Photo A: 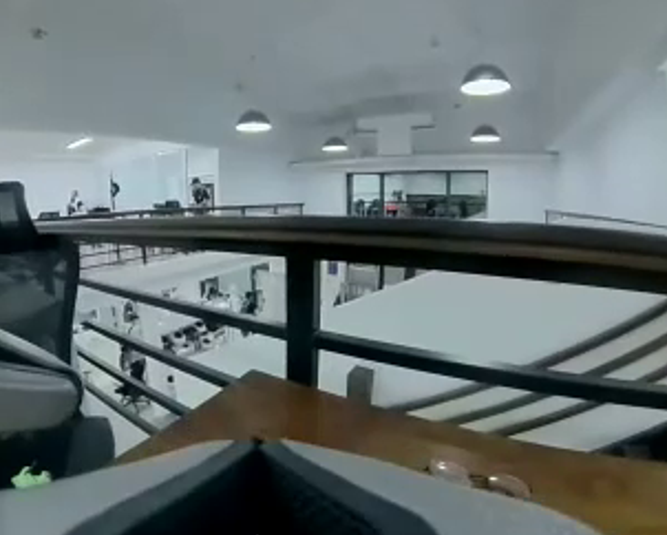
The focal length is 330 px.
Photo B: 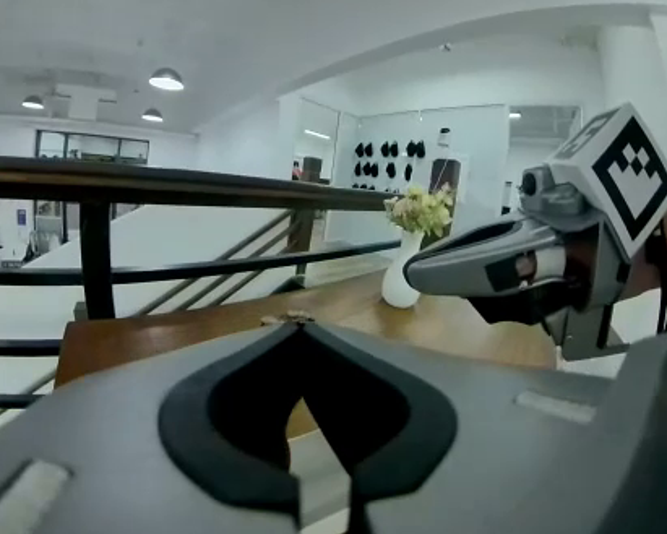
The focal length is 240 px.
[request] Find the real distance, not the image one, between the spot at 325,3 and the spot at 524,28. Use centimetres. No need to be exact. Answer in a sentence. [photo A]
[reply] The vector from the spot at 325,3 to the spot at 524,28 has a length of 221 cm.
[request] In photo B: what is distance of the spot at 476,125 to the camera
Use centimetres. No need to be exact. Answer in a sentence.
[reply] The estimated depth of the spot at 476,125 from the camera is 281 cm.
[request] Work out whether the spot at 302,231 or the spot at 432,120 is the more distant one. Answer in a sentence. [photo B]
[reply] Ranking the spot at 302,231 and the spot at 432,120 by depth, the farther comes out as the spot at 432,120.
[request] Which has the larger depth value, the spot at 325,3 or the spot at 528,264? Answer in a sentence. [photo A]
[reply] For the spot at 325,3 versus the spot at 528,264, the deeper object is the spot at 325,3.
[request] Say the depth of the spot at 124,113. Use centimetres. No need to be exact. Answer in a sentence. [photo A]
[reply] Measured from the camera, the spot at 124,113 is 373 cm away.
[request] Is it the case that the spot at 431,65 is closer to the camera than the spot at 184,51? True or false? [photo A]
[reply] false
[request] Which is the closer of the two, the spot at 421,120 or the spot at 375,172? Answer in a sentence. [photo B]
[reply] Of the two, the spot at 421,120 and the spot at 375,172, the one nearest the camera is the spot at 421,120.
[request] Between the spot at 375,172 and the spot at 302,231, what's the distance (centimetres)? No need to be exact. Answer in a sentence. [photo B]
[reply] Between the spot at 375,172 and the spot at 302,231, the distance is 222 cm.
